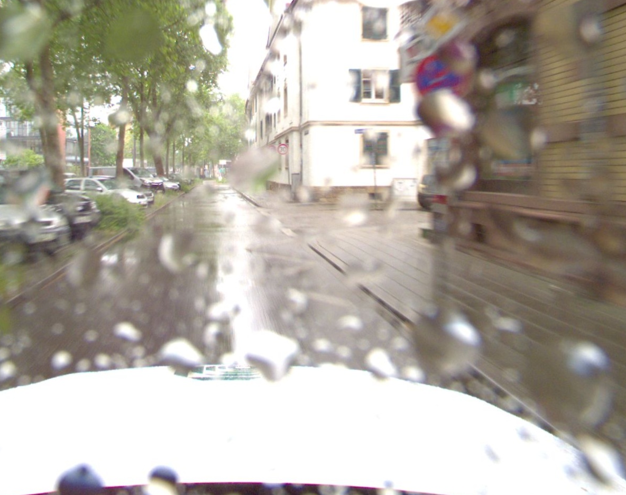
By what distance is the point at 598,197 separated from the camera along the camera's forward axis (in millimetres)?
6588

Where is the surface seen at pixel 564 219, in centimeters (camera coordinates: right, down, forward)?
(289, -40, 694)

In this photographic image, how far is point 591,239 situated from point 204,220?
39.0 feet

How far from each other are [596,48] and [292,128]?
21.6m

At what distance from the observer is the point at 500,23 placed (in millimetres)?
5703

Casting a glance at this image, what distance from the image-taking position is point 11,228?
7.47 m

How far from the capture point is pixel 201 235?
40.9 ft

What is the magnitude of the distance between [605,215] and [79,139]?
44.9m

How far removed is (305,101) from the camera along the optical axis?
24963 millimetres

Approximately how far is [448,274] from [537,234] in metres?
1.23

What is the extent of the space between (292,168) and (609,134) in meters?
22.0

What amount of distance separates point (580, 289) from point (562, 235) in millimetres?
707

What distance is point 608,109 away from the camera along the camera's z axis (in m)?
6.35

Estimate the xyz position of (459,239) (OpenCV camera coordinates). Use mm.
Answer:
(2390, -208, 9664)

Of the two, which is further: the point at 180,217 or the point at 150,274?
the point at 180,217

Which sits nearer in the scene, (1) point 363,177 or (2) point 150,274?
(2) point 150,274

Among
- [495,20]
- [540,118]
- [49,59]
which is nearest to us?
[495,20]

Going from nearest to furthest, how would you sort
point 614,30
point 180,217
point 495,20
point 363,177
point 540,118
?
point 495,20, point 614,30, point 540,118, point 180,217, point 363,177

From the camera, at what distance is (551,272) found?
24.2 feet

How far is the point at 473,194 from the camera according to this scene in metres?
9.22

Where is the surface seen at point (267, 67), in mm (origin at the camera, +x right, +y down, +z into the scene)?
(-3750, -13836, 38523)

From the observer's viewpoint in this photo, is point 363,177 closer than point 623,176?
No

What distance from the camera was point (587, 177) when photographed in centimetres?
656
